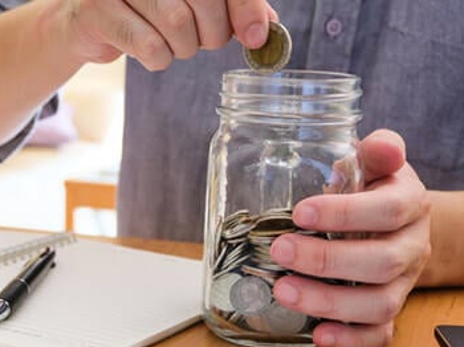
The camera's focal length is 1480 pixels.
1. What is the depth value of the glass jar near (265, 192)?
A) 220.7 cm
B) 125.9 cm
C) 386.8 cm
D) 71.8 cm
D)
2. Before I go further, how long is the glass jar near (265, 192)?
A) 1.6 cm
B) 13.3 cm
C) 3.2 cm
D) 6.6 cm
B)
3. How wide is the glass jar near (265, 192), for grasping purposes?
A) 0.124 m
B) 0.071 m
B)
